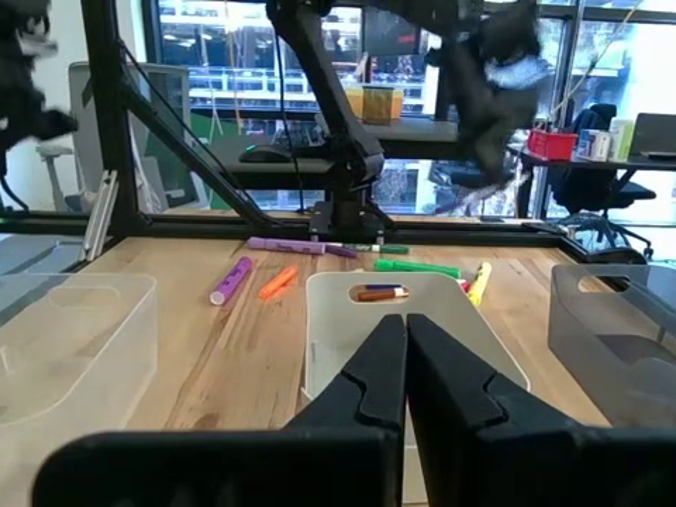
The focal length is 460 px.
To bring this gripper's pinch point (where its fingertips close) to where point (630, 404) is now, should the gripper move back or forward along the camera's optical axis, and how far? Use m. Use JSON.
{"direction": "forward", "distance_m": 0.228}

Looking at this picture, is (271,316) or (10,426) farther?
(271,316)

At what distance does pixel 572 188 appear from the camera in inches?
105.11

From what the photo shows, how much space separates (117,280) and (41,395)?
10.7 cm

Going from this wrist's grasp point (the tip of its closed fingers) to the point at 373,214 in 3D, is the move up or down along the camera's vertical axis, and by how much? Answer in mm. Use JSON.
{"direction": "up", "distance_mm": 87}

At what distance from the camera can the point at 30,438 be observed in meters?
0.243

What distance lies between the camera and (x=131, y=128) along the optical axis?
74.9 centimetres

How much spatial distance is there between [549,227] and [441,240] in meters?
0.226

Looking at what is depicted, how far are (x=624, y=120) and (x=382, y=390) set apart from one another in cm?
281.0

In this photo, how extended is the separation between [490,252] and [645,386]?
0.435 m

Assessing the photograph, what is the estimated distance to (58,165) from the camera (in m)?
2.188

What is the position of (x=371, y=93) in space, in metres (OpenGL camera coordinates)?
(0.118, 0.560, -1.596)

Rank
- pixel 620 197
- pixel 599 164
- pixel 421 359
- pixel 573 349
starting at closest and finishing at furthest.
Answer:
pixel 421 359 < pixel 573 349 < pixel 599 164 < pixel 620 197

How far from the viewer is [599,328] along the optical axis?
0.482 meters

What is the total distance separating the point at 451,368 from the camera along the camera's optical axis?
7.5 cm

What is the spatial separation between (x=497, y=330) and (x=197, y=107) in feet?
10.746

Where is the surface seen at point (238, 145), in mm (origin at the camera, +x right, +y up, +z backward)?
(-264, 289, -1239)

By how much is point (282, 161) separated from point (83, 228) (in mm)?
462

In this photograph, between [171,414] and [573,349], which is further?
[573,349]

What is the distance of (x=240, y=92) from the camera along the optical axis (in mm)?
3288

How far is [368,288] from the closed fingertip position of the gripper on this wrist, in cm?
32.6

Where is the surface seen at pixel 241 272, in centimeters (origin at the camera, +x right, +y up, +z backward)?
(-12.7, -2.5, -61.4)

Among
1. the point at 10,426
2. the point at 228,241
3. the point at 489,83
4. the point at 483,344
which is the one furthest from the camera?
the point at 228,241

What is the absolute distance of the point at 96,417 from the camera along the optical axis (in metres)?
0.306

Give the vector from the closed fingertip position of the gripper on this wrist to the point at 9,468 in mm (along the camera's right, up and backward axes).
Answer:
(-207, -106, -165)

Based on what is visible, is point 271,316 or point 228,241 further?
point 228,241

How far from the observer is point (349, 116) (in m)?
0.731
